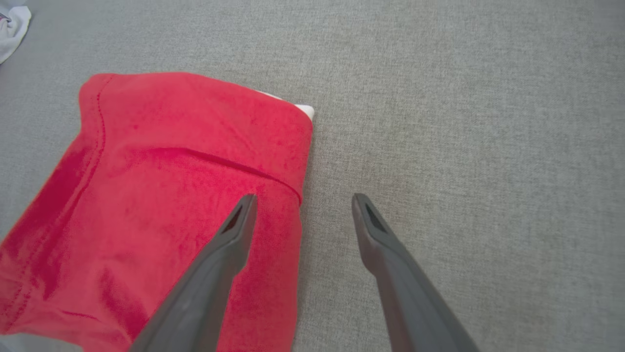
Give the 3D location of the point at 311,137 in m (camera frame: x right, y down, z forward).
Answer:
(0.000, -0.023, 0.144)

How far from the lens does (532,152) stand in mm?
118

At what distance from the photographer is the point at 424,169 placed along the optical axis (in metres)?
0.126

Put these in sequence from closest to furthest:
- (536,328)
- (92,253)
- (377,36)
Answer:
(536,328) → (92,253) → (377,36)

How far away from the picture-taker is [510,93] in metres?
0.128

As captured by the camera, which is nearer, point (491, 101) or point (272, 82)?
point (491, 101)

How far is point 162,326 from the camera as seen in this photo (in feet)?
0.175

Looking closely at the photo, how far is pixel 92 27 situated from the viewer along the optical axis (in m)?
0.240

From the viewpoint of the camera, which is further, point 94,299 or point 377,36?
point 377,36

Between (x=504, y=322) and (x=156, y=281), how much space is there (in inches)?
6.58

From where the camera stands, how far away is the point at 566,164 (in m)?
0.114

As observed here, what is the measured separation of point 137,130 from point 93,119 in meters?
0.033

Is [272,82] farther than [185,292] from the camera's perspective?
Yes

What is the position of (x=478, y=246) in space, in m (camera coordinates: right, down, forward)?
(0.081, 0.035, 0.114)

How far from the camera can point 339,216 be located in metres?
0.130

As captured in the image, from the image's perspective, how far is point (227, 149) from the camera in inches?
4.70

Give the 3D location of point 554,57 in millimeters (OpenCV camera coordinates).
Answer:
(138, -66, 128)

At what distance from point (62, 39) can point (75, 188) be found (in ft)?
0.777

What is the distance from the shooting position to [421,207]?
0.402 ft

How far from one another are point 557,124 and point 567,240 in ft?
0.193

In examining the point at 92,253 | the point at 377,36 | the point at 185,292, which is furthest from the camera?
the point at 377,36

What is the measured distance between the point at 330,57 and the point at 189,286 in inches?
5.87

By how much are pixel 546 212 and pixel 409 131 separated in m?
0.076
